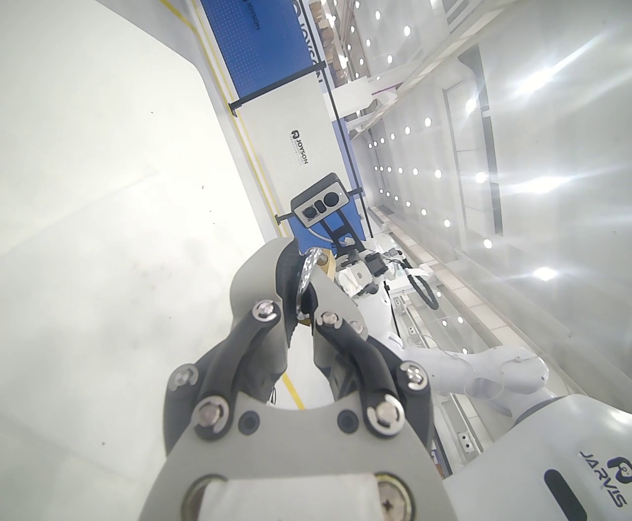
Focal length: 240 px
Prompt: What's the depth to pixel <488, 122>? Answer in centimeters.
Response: I'd estimate 502.6 centimeters.

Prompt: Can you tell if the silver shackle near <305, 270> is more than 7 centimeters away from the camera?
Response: yes

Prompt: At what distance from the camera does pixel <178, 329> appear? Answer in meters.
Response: Pixel <178, 329> sits about 0.283 meters away.

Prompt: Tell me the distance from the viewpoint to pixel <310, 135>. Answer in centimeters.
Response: Somewhere near 255.9 centimeters.

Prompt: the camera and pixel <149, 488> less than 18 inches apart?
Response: yes

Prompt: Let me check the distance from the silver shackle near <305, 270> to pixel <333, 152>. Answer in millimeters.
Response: Looks like 2784 millimeters.

